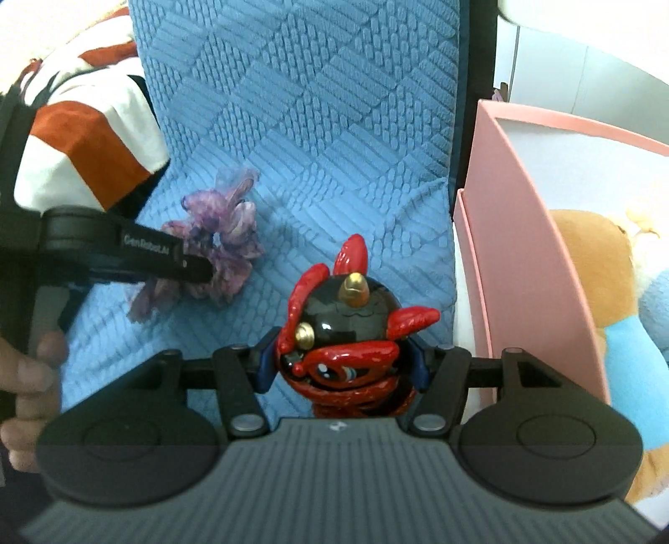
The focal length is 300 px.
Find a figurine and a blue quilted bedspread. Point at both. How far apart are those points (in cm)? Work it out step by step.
Figurine: at (345, 329), depth ≈ 10.1 cm
Blue quilted bedspread: at (335, 97), depth ≈ 26.0 cm
Difference across the image ≈ 17.7 cm
Depth difference = 26.0 - 10.1 = 15.9 cm
Distance = sqrt(difference across the image^2 + depth difference^2) = sqrt(17.7^2 + 15.9^2) = 23.8 cm
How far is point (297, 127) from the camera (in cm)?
29.2
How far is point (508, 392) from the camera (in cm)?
6.1
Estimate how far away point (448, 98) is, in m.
0.225
